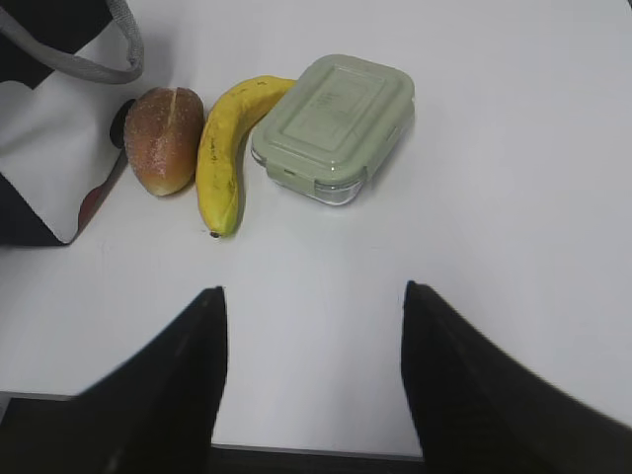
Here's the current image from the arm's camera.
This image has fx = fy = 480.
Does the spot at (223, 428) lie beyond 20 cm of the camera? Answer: Yes.
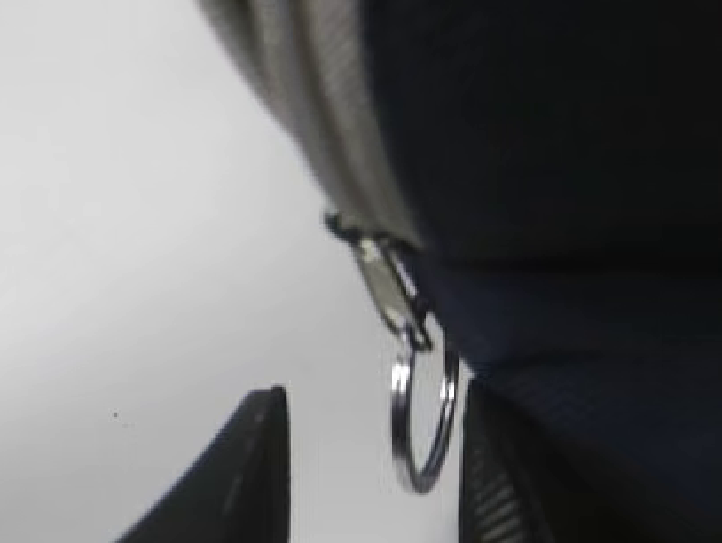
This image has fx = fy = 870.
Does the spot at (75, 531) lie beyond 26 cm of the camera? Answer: No.
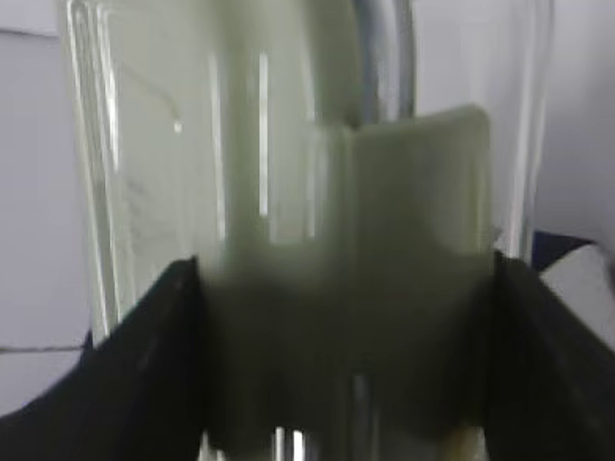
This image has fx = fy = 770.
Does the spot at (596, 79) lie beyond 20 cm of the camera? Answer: Yes.
